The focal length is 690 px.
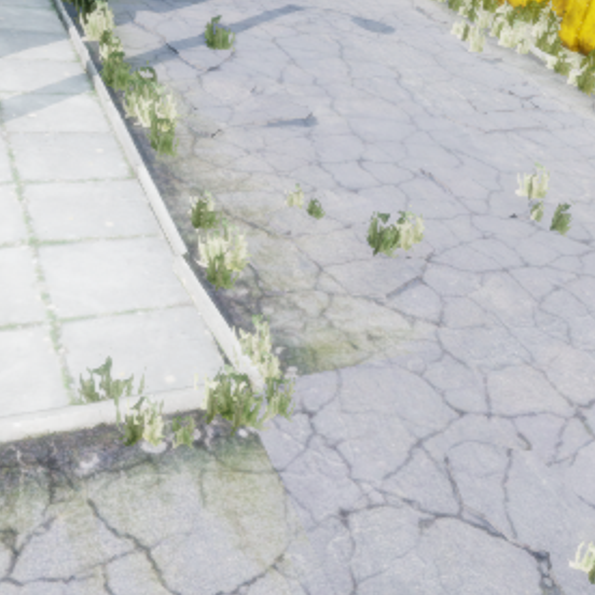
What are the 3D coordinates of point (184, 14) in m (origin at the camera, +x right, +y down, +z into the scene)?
(-1.72, -4.59, 11.61)

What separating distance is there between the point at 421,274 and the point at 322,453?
7.58 feet

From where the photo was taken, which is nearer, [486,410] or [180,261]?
[486,410]

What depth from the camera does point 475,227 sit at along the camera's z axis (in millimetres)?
7325

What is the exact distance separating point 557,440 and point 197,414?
2.56 m

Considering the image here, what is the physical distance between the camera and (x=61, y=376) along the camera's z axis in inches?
192

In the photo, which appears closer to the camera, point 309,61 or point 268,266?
point 268,266

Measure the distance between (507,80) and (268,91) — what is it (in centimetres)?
494

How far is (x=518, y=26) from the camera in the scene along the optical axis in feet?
45.4

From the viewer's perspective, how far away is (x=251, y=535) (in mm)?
4040

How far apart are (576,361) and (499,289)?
1078 mm

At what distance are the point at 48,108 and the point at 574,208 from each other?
6111 millimetres

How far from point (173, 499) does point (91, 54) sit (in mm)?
7059

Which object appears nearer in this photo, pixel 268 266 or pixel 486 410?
pixel 486 410

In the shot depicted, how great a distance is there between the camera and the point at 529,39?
1482 cm

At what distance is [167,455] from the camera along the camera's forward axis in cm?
444

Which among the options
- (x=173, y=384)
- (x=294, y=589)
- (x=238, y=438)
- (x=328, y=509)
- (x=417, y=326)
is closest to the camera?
(x=294, y=589)

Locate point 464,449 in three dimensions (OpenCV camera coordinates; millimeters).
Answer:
(1149, 1028, 4567)

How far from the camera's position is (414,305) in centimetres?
601

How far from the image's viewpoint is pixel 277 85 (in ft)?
32.0

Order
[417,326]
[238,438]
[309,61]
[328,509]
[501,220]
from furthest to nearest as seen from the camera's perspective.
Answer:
[309,61] → [501,220] → [417,326] → [238,438] → [328,509]

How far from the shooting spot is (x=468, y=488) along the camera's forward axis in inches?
170

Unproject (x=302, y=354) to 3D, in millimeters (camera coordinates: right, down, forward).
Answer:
(81, 426, 5315)
